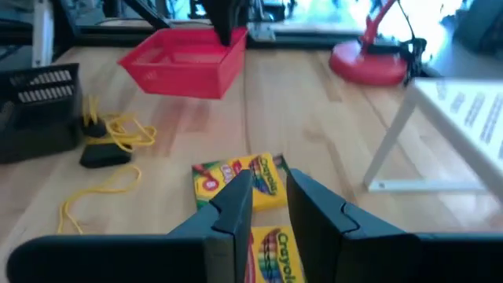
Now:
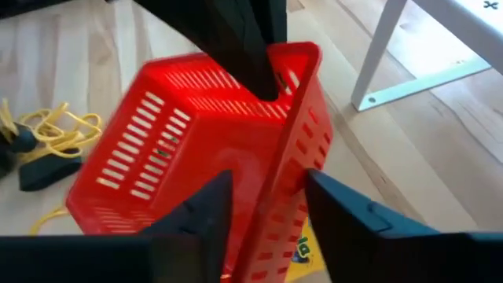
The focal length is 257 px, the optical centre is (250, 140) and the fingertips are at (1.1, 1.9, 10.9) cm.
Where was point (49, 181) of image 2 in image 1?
[102, 164]
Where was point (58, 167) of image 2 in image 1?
[114, 154]
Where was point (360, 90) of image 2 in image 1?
[371, 172]
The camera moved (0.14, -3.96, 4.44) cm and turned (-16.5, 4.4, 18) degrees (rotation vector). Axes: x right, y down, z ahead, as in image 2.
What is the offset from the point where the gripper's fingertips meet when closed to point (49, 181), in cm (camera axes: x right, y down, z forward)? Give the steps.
Match in image 1: (102, 164)
Lens distortion: small
With the camera's turn undone = (102, 164) rotated by (16.5, -4.4, -18) degrees = (80, 140)
Parallax in y = 140 - 181 = -41 px
Pixels from centre = 140 - 140 = 0 px
Depth = (focal length × move down - pixels from centre × move ahead) / parallax = (257 × (-3.96) - 0 × 4.44) / (-41) = (-1017.72 - 0) / (-41) = -1017.72 / (-41) = 24.8 cm
Right of the camera ≈ -19.6 cm
Down from the camera ≈ 4.0 cm
Offset = (right, down, depth) - fingertips = (-19.6, 4.0, 24.8) - (1.1, 1.9, 10.9) = (-20.7, 2.1, 13.9) cm
Would the fingertips close on that exact spot? no
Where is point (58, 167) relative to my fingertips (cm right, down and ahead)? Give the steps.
Match in image 1: (114, 154)
Lens distortion: small
With the camera's turn undone = (114, 154) rotated by (16.5, -4.4, -18) degrees = (87, 126)
Parallax in y = 126 - 167 = -41 px
Pixels from centre = 126 - 140 = -14 px
Depth = (focal length × move down - pixels from centre × move ahead) / parallax = (257 × (-3.96) - (-14) × 4.44) / (-41) = (-1017.72 - (-62.16)) / (-41) = -955.56 / (-41) = 23.3 cm
Right of the camera ≈ -17.6 cm
Down from the camera ≈ 2.5 cm
Offset = (right, down, depth) - fingertips = (-17.6, 2.5, 23.3) - (1.1, 1.9, 10.9) = (-18.7, 0.6, 12.4) cm
Would the fingertips close on that exact spot? no
